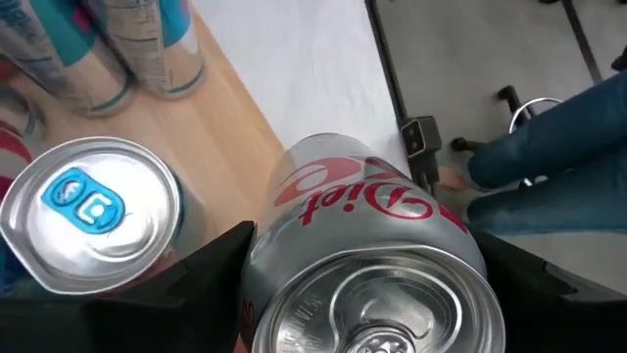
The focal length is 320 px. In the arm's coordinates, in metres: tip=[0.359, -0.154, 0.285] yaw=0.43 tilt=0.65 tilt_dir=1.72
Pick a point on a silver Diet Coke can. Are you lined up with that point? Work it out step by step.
Silver Diet Coke can: at (367, 256)
Where the gripper would land if it went straight down: (345, 234)
Gap right in the picture ≈ -0.009 m, ignoring height (the point only appears right of the landing spot because of the viewpoint)
Gap up in the picture ≈ -0.009 m
Picture right, in the arm's axes = (cos(yaw), sin(yaw)) = (cos(0.43), sin(0.43)) = (0.909, 0.417)
Picture up, in the arm's axes = (-sin(yaw), cos(yaw)) = (-0.417, 0.909)
Move = gap right · picture right + gap up · picture up = -0.009 · (0.909, 0.417) + (-0.009) · (-0.417, 0.909) = (-0.004, -0.012) m
Target = tip + move = (0.359, -0.154) + (-0.004, -0.012) = (0.355, -0.166) m
Length of the move = √((-0.004)² + (-0.012)²) = 0.013 m
Lined up (within 0.02 m)? 0.013 < 0.02, so yes
